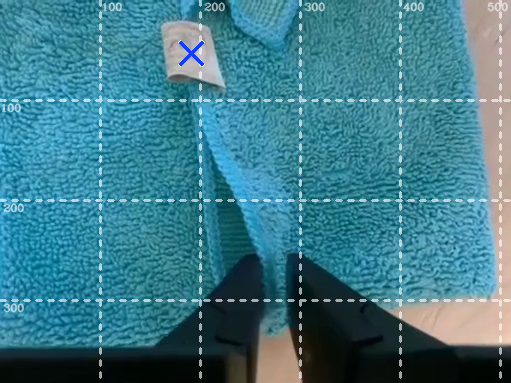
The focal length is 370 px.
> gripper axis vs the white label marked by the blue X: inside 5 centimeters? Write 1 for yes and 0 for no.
0
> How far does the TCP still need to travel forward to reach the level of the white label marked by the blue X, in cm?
4.1 centimeters.
